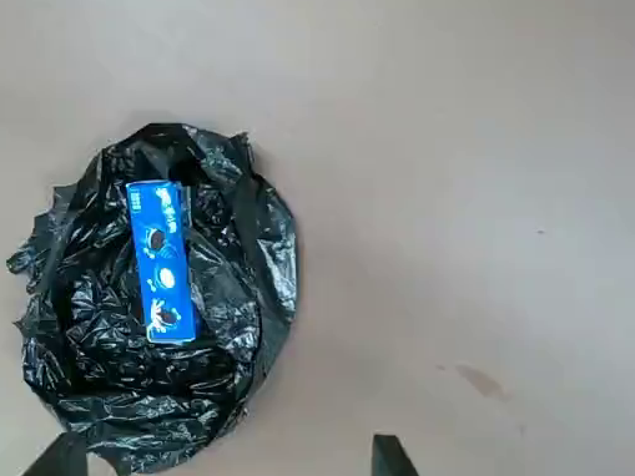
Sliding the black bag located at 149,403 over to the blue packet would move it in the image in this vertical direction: up.
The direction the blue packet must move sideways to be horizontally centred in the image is right.
